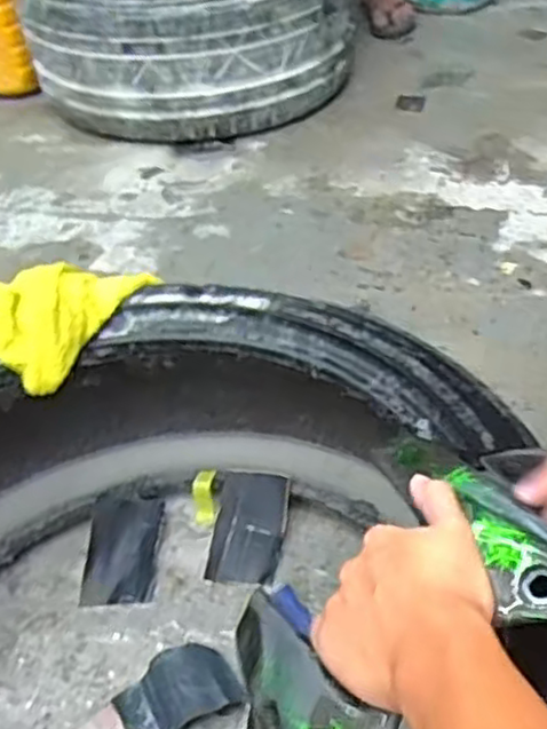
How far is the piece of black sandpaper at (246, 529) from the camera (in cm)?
82.5
